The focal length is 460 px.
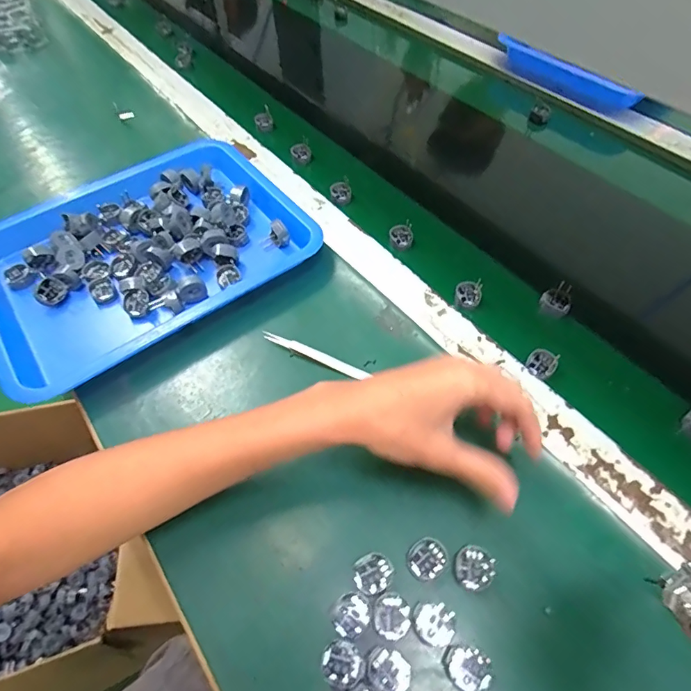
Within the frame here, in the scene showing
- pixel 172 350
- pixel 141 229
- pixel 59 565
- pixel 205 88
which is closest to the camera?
pixel 59 565

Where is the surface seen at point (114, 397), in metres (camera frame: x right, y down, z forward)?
(-0.215, 0.048, 0.424)

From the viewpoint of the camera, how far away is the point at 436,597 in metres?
0.313

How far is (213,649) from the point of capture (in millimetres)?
307

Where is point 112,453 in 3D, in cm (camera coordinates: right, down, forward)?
(-15.8, 7.3, 31.0)

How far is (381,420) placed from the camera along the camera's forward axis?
0.975ft

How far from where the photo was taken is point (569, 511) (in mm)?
345

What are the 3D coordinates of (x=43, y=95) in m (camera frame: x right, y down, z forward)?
(-0.490, -0.405, 0.739)

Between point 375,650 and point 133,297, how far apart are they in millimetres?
378

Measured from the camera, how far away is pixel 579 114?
64.5cm

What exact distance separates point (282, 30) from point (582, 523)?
4.434ft

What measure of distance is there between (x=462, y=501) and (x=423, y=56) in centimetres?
127.5

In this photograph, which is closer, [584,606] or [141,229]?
[584,606]

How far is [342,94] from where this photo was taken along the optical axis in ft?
4.427

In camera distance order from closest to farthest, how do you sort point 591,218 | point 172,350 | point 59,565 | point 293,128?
point 59,565 < point 172,350 < point 293,128 < point 591,218

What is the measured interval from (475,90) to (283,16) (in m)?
0.542

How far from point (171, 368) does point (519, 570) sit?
344mm

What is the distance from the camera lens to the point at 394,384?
1.014 feet

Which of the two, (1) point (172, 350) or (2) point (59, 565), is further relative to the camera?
(1) point (172, 350)

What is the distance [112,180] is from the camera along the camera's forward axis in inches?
21.69

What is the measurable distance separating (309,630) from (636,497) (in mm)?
266

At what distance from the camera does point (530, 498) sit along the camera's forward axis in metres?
0.349

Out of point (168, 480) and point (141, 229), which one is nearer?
point (168, 480)
